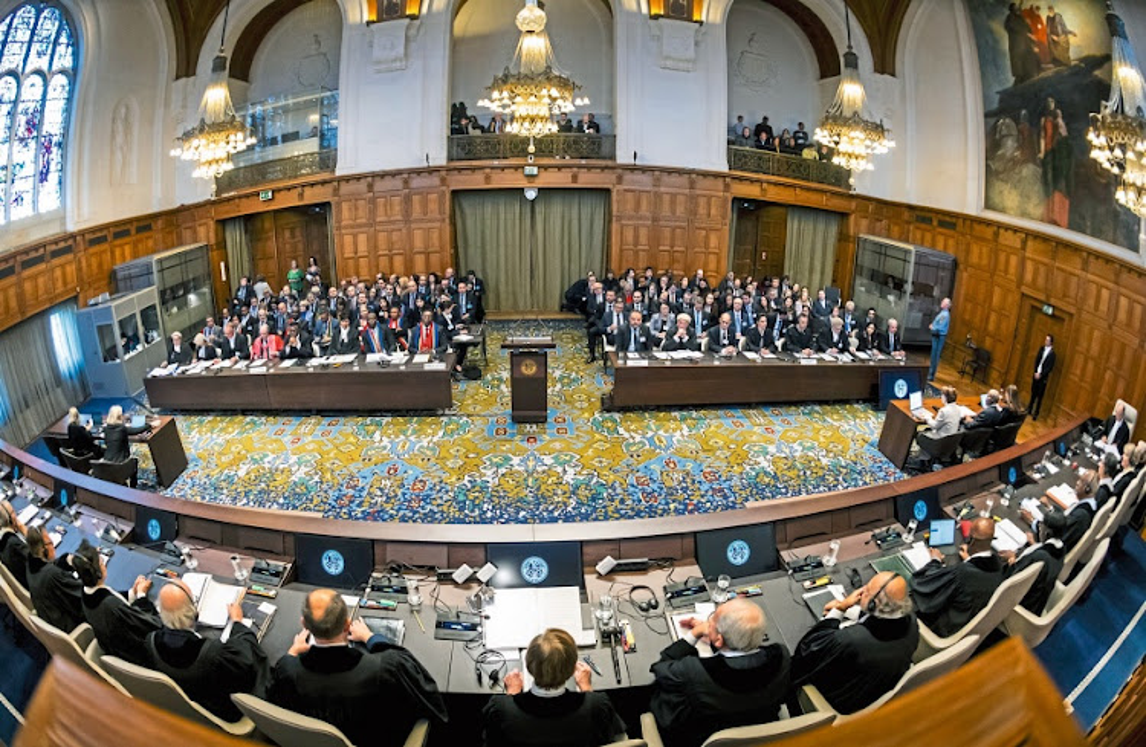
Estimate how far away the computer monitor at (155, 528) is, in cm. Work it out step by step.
Edge pixels: (133, 526), (177, 526)
Real span ≈ 32.9 cm
Span in pixels = 177 - 133 = 44 px
Focal length ≈ 710 px
Depth = focal length × real span / span in pixels = 710 × 32.9 / 44 = 530.9 cm
